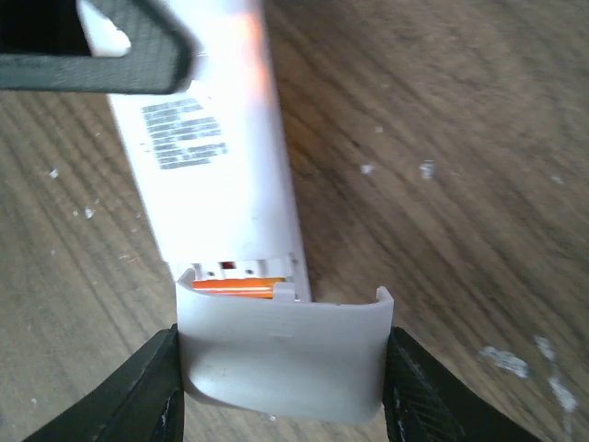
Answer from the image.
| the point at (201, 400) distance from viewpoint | 8.6 cm |
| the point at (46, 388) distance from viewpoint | 18.4 cm |
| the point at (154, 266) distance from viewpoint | 17.3 cm |
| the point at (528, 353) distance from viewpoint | 13.0 cm |
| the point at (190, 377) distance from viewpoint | 8.5 cm |
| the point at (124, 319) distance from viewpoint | 17.5 cm |
